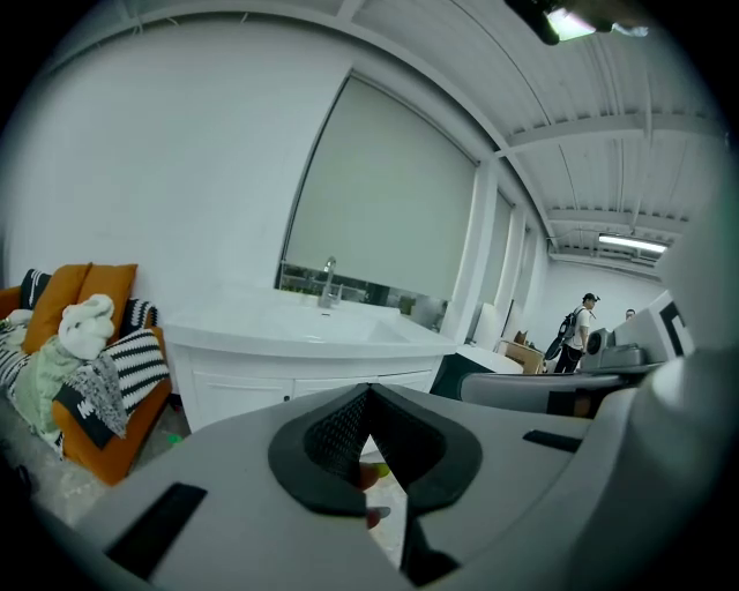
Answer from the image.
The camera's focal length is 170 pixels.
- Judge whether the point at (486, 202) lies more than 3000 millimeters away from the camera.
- no
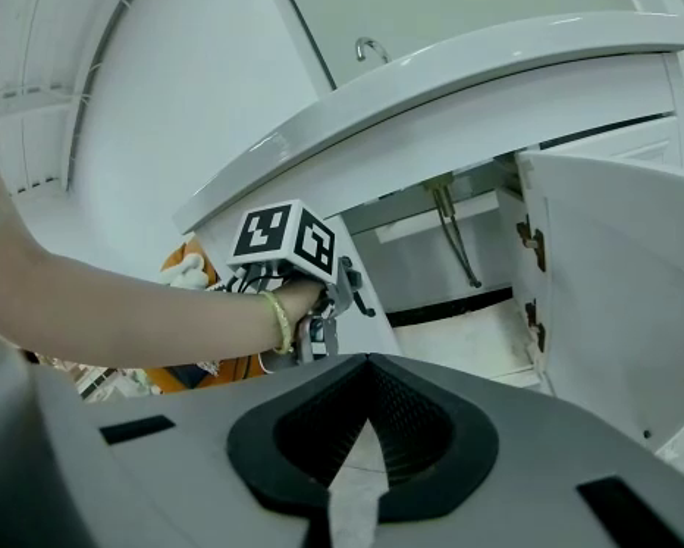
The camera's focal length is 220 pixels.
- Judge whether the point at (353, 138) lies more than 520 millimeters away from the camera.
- no
